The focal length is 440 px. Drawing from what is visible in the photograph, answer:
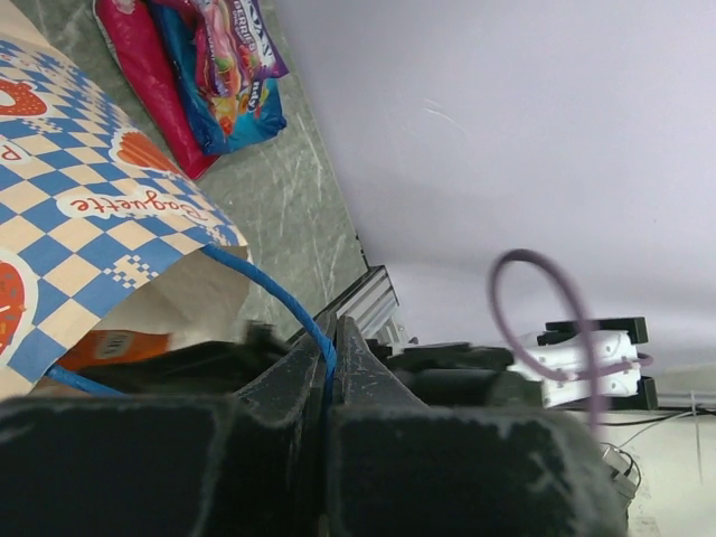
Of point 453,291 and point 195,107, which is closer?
point 195,107

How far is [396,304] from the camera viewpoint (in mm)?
914

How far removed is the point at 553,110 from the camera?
2.110 ft

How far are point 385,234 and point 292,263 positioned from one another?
9.90 inches

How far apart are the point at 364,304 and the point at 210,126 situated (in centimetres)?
42.7

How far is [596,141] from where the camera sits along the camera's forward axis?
25.05 inches

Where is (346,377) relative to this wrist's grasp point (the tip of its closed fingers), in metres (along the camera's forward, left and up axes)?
(-0.059, 0.003, -0.003)

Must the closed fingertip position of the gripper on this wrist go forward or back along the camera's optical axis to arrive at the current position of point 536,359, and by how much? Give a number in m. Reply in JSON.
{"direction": "forward", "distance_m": 0.210}

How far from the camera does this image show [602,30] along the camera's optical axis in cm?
57.6

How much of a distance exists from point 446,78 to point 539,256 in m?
0.334

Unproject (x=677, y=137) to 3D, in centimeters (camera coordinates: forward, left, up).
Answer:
(59.1, -43.8, 18.4)

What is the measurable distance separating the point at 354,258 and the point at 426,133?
0.837 feet

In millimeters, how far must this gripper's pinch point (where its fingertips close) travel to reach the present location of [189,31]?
451

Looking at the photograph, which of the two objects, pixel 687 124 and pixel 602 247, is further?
pixel 602 247

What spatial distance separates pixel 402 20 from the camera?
68.3cm

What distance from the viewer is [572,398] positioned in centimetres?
37.6

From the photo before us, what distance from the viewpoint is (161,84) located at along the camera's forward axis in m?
0.477

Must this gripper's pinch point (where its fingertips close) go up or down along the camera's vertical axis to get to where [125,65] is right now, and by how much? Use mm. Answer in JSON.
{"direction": "up", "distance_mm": 238}

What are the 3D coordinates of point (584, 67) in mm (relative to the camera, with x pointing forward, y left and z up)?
(603, -317, 284)

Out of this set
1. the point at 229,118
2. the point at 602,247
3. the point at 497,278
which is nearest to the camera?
the point at 229,118

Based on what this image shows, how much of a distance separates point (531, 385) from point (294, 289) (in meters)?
0.472

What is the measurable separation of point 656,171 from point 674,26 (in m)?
0.184

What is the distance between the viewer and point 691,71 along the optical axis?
1.815 ft

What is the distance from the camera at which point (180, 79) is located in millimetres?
478

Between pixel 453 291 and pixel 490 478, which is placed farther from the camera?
pixel 453 291

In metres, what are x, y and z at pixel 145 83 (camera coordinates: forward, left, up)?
(0.471, 0.229, 0.204)

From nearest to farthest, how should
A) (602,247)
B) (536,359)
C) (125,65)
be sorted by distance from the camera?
(536,359) < (125,65) < (602,247)
